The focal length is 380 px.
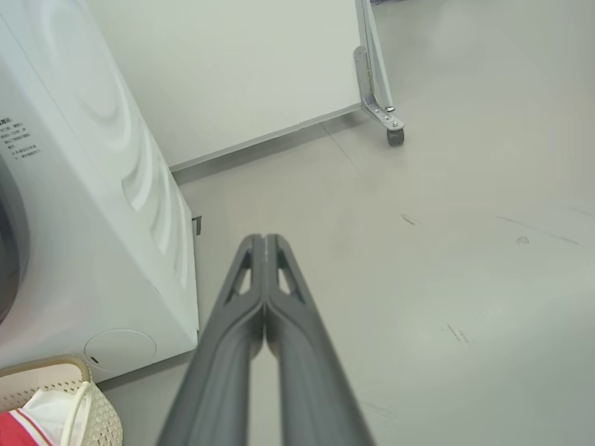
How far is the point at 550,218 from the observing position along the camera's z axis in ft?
2.28

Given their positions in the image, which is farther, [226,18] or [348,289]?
[226,18]

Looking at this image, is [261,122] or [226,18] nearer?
[226,18]

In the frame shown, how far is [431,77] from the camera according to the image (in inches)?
50.42

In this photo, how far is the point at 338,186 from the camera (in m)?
0.94

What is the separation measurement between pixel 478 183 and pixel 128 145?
688 mm

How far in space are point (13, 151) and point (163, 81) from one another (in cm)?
60.5

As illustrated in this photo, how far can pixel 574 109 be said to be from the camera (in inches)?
36.35

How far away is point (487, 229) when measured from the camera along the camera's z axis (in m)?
0.71

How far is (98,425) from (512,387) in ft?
1.79

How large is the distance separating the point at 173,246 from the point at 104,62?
0.37m

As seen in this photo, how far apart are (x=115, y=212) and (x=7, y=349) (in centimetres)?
27.9

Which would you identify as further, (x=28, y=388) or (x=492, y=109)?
(x=492, y=109)

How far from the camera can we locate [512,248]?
665 millimetres

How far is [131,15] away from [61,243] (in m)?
0.62

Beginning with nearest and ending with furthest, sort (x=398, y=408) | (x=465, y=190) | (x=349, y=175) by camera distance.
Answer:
(x=398, y=408)
(x=465, y=190)
(x=349, y=175)

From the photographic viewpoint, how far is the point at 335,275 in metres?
0.72

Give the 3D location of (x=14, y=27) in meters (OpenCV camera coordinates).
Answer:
(-0.302, -0.211, 0.372)

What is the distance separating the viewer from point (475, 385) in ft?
1.66

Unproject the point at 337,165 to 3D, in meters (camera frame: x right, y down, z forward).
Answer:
(0.102, -0.149, 1.017)

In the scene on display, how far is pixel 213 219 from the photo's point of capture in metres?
0.97

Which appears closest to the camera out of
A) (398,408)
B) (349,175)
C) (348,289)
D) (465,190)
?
(398,408)

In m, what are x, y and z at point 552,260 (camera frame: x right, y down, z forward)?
(0.390, 0.059, 0.625)
